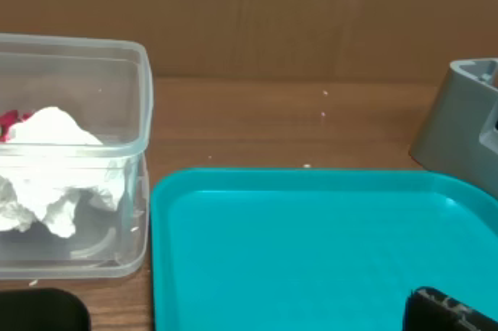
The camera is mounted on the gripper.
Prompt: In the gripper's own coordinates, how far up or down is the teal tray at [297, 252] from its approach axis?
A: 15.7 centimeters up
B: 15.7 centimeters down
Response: B

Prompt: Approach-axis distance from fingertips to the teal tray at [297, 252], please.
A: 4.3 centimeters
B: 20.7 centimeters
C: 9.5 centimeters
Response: B

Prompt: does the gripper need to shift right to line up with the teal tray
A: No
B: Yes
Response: B

